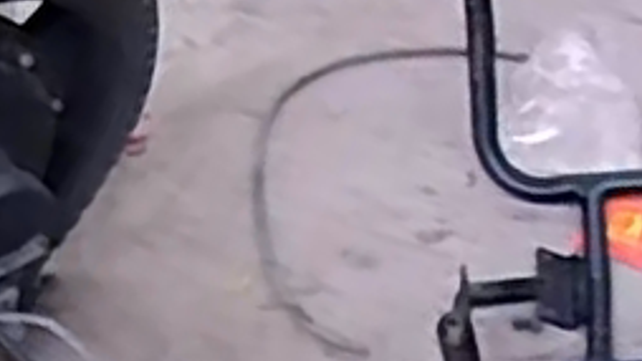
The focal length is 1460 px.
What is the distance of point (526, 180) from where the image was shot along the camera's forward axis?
989 millimetres

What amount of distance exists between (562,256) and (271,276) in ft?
0.62

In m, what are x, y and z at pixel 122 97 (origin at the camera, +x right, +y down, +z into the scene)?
(-0.120, -0.050, 0.880)

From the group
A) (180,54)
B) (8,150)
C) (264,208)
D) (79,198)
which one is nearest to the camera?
(8,150)

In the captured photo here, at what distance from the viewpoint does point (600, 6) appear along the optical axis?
1151mm

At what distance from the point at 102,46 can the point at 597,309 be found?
354 millimetres

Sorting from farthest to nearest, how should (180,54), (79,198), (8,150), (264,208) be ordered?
(180,54)
(264,208)
(79,198)
(8,150)

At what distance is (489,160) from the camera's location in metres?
1.00

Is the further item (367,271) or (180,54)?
(180,54)

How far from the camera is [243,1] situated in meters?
1.19

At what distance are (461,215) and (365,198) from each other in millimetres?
67

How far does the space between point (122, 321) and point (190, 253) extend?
72 mm

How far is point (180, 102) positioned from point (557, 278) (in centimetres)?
32.1

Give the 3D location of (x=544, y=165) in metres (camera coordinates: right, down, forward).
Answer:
(0.157, -0.011, 1.040)

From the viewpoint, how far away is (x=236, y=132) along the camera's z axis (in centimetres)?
106.6

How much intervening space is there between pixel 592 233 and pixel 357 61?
24.1 cm

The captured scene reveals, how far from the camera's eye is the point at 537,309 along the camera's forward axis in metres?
0.93

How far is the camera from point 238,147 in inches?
41.44

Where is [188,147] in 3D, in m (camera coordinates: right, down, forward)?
(-0.097, -0.024, 1.062)

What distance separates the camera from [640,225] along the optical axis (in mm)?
989

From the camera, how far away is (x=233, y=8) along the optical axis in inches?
46.33

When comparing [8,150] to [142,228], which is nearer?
[8,150]

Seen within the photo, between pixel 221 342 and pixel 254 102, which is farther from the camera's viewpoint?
pixel 254 102
